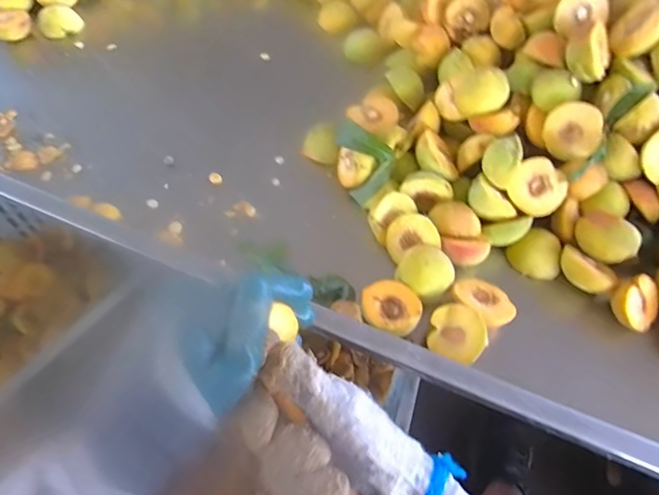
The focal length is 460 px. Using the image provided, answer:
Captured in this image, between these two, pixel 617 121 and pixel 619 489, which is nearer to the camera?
pixel 617 121

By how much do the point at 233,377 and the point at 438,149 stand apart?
38.5 centimetres

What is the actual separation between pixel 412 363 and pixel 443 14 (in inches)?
19.51

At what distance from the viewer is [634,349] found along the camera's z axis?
1.761ft

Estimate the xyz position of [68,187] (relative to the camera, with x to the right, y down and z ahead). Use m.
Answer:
(-0.318, -0.073, 0.559)

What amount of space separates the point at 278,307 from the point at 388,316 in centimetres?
16.9

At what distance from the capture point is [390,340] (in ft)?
1.40

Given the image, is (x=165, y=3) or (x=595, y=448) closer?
(x=595, y=448)

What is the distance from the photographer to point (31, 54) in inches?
27.89

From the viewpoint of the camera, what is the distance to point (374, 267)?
0.56 m

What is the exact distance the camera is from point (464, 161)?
55.9cm

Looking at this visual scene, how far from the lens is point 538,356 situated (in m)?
0.57

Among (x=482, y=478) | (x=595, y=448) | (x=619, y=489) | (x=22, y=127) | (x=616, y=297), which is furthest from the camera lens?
(x=619, y=489)

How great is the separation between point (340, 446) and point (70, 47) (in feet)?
2.46

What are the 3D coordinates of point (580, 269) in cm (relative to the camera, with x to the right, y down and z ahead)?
(27.9, 2.4, 50.8)

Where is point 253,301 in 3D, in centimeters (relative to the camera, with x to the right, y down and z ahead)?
(-4.9, 3.5, 29.7)

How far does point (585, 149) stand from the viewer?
526mm

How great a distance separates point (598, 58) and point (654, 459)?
423 mm

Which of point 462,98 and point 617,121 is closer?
point 617,121

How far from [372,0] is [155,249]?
0.56 meters

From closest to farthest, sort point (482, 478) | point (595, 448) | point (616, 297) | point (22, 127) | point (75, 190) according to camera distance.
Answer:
point (595, 448)
point (616, 297)
point (75, 190)
point (22, 127)
point (482, 478)

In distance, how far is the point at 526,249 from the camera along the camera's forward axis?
527mm

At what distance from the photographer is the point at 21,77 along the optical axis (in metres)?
0.68
